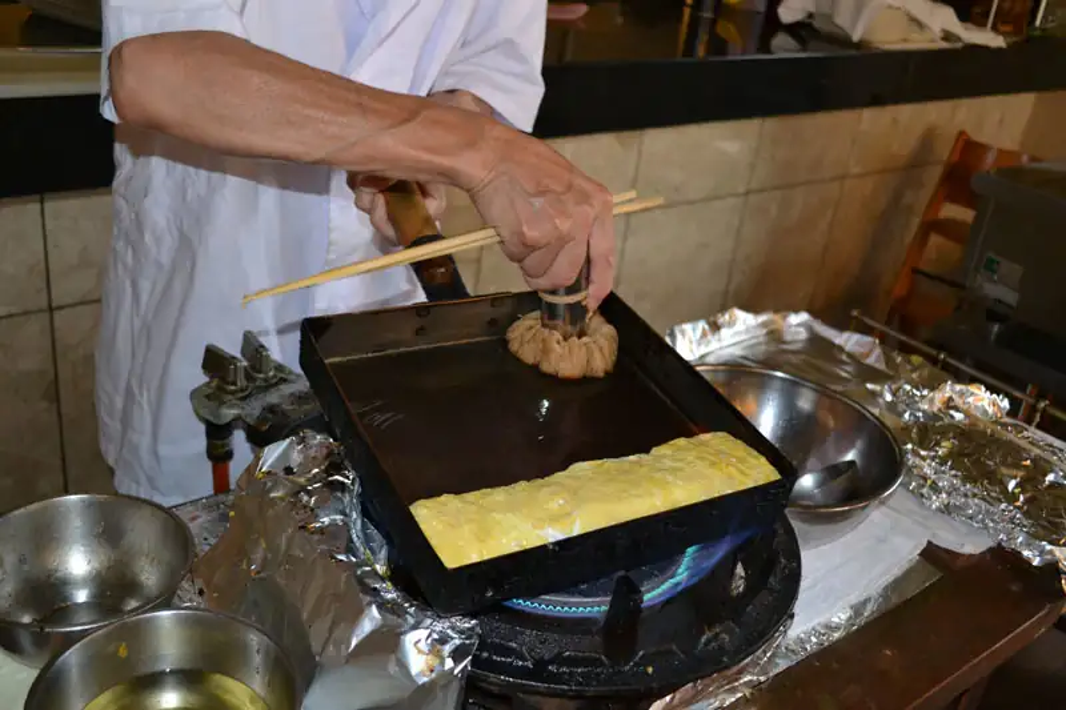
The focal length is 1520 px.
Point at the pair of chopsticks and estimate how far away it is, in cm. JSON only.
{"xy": [429, 251], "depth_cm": 103.4}
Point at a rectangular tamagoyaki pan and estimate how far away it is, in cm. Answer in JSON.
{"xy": [516, 432], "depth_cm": 102.6}
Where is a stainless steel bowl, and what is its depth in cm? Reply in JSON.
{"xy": [816, 445], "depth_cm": 121.4}
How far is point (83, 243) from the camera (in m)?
1.392
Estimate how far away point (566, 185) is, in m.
1.031
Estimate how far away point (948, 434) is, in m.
1.267
